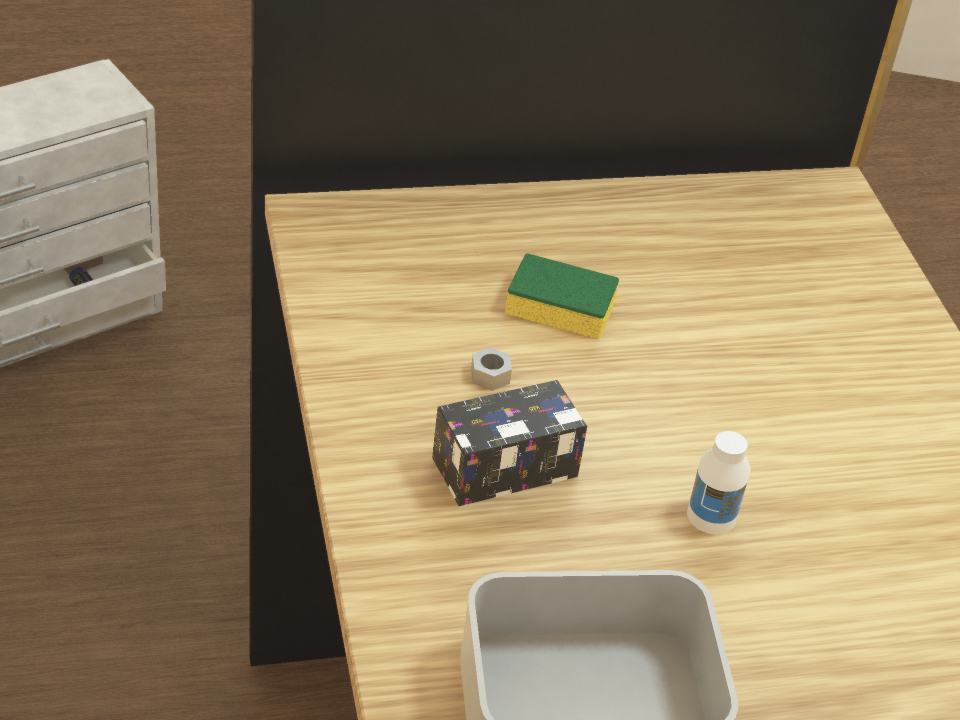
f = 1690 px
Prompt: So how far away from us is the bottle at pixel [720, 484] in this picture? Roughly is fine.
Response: approx. 1.6 metres

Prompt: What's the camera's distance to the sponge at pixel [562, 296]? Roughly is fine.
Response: approx. 1.8 metres

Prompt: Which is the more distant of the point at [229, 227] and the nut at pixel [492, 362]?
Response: the point at [229, 227]

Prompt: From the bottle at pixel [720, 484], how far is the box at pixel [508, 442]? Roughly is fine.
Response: approx. 0.2 metres

